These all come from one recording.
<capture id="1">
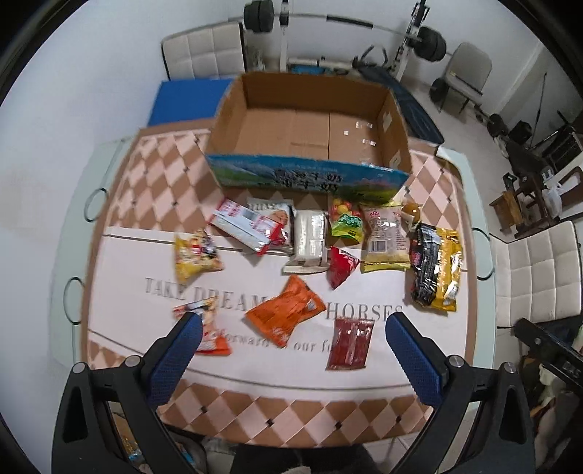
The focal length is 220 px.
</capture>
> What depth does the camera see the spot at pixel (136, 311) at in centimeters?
approximately 35.2cm
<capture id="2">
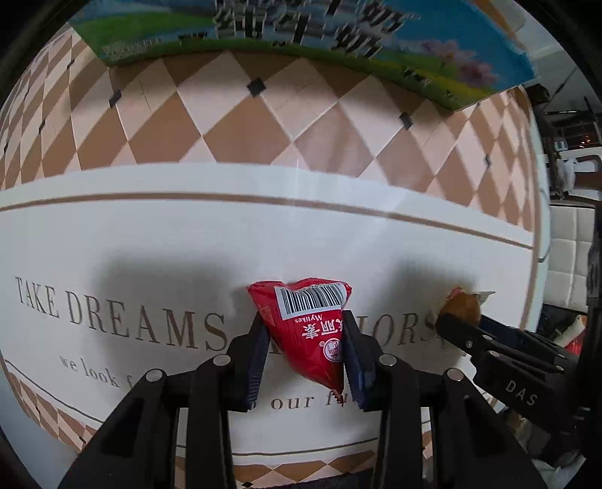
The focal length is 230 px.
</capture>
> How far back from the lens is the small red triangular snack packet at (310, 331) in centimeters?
approximately 9.3cm
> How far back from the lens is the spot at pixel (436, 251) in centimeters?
approximately 16.9cm
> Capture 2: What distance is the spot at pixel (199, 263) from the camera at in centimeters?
approximately 13.2cm
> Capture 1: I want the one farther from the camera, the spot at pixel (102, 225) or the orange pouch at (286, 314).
the spot at pixel (102, 225)
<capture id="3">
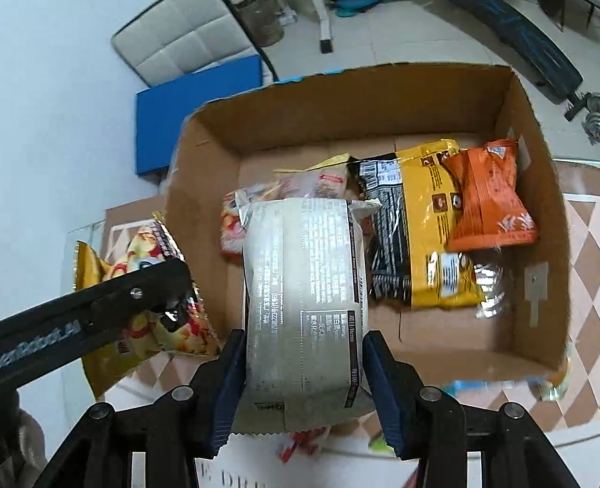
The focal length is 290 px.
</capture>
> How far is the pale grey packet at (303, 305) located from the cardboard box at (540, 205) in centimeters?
approximately 21.9cm
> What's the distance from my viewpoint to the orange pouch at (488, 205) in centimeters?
approximately 20.7cm
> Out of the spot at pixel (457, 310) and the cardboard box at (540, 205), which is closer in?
the cardboard box at (540, 205)
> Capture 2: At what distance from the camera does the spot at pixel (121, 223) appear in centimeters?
approximately 11.8cm
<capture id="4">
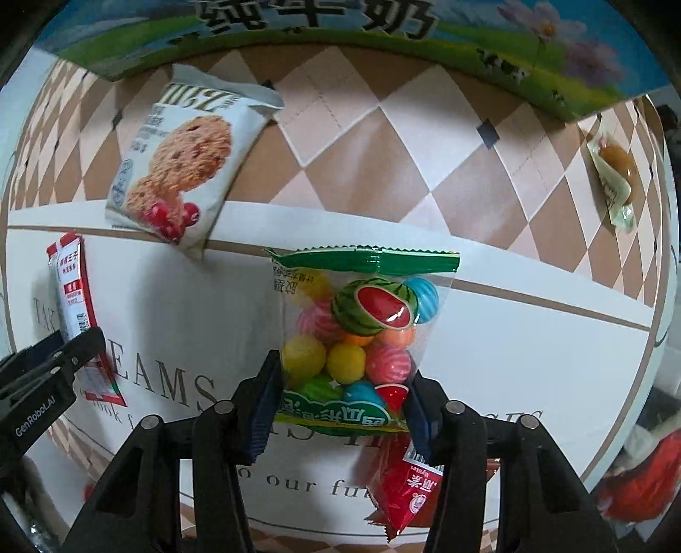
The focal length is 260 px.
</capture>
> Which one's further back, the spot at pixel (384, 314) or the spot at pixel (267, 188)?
the spot at pixel (267, 188)
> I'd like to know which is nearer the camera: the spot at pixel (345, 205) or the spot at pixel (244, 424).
the spot at pixel (244, 424)
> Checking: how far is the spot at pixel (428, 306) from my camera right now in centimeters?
approximately 8.1cm
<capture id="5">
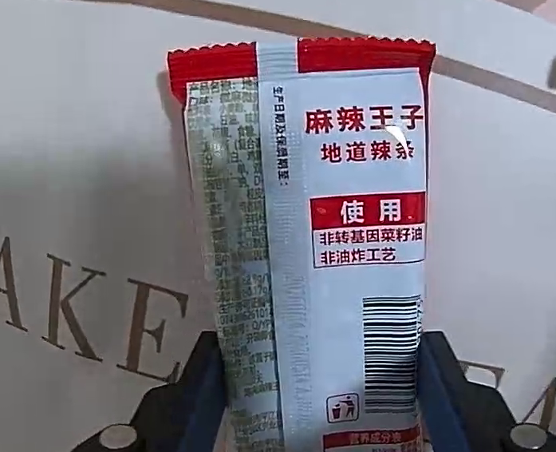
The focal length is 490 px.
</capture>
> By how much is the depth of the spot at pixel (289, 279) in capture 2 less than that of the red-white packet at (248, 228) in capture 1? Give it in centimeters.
23.1cm
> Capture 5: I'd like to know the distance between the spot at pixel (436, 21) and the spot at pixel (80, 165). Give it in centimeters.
approximately 10.8cm
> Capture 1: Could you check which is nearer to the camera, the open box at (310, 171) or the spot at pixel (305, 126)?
the open box at (310, 171)
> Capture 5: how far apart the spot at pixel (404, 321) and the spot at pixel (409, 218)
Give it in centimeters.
approximately 2.5cm
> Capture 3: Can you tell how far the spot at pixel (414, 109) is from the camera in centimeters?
approximately 26.9cm
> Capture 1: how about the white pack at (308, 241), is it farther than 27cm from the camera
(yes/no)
yes
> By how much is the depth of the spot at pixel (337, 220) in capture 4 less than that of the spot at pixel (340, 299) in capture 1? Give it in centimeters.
26.2cm
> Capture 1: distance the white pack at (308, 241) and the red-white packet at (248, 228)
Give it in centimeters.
approximately 10.4cm
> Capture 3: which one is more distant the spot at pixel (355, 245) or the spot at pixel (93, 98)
the spot at pixel (93, 98)
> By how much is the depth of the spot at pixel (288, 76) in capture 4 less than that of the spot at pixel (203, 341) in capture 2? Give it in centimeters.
3.6cm
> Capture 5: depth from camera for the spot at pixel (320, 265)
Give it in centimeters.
approximately 11.3cm
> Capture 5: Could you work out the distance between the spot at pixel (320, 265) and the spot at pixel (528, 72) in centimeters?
approximately 7.8cm
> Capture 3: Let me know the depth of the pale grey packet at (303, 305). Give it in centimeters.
approximately 11.4cm
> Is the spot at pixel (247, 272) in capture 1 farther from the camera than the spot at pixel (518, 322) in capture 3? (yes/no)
yes
